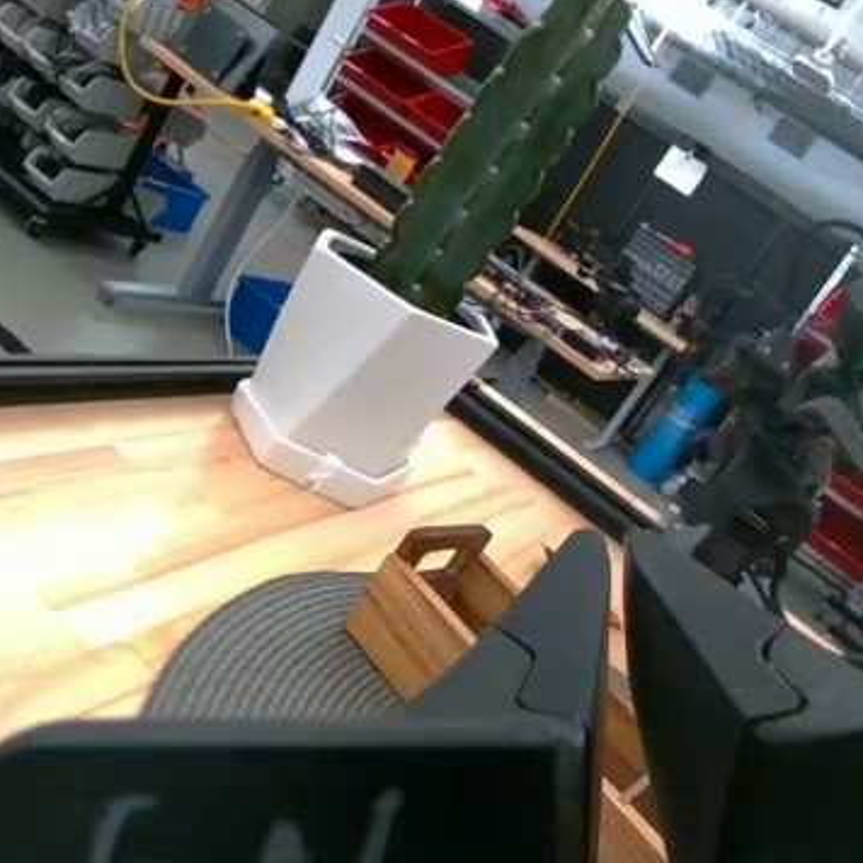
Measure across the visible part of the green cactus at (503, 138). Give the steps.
Actual span ≈ 5.8 cm
Edges: (467, 115), (548, 167)
Span in the image = √((548 - 467)² + (167 - 115)²) = 96 px
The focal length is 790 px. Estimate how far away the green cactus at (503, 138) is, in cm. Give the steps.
Depth = focal length · actual span / span in the image = 790 · 5.8 / 96 = 47.7 cm
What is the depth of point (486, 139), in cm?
46.8
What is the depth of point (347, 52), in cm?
501.0
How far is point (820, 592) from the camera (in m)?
4.11
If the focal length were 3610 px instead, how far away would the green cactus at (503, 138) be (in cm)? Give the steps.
Depth = focal length · actual span / span in the image = 3610 · 5.8 / 96 = 218.1 cm
